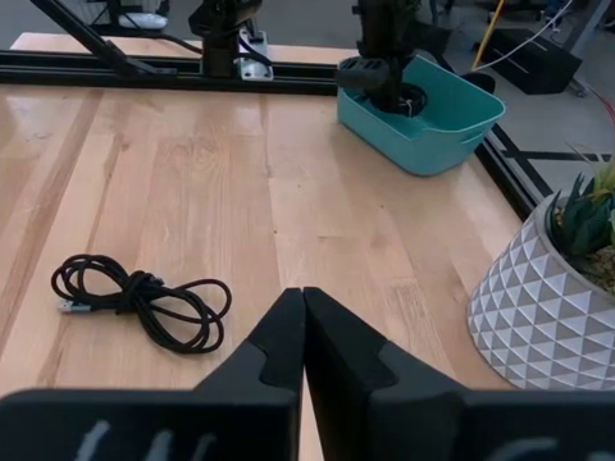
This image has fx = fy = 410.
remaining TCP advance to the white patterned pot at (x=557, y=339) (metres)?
0.146 meters
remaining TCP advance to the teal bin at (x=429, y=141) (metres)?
0.392 meters
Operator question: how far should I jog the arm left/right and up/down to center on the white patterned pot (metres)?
Right: 0.197 meters / down: 0.115 meters
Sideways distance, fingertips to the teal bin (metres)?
Right: 0.187 meters
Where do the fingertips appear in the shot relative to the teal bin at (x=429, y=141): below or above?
Below
